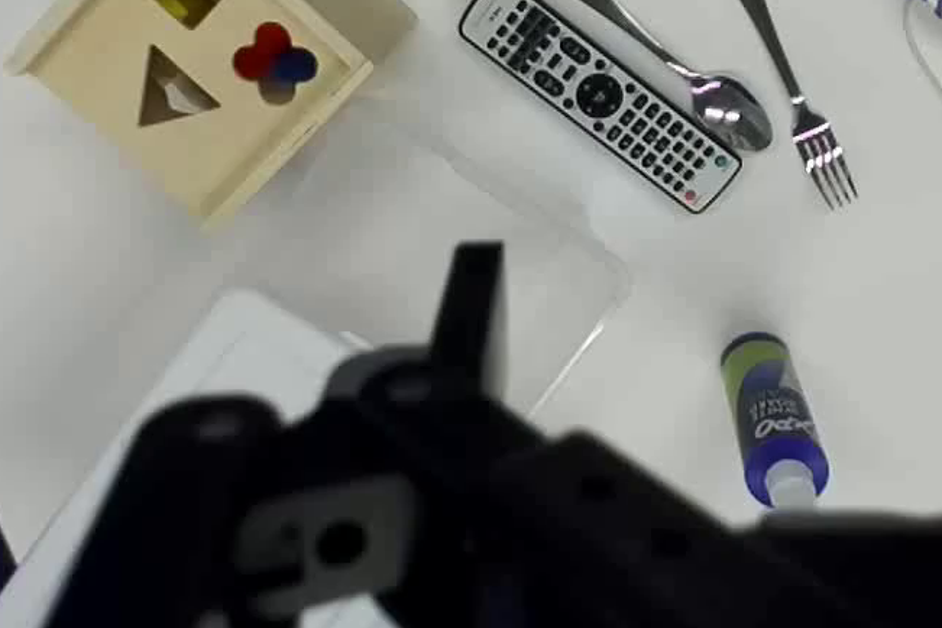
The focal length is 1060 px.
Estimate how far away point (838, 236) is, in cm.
74.4
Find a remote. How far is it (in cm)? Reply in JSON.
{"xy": [596, 93], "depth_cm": 67.8}
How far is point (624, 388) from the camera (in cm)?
78.1
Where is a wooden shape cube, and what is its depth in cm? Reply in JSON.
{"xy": [119, 73], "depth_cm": 57.4}
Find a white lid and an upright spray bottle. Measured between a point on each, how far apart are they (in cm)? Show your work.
White lid: at (256, 353), depth ~ 62.0 cm
Upright spray bottle: at (770, 411), depth ~ 64.6 cm
Difference in the image plane ~ 30.7 cm
Depth difference = 64.6 - 62.0 = 2.6 cm
Total distance = sqrt(difference in the image plane**2 + depth difference**2) = sqrt(30.7**2 + 2.6**2) = 30.8 cm
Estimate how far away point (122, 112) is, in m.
0.581
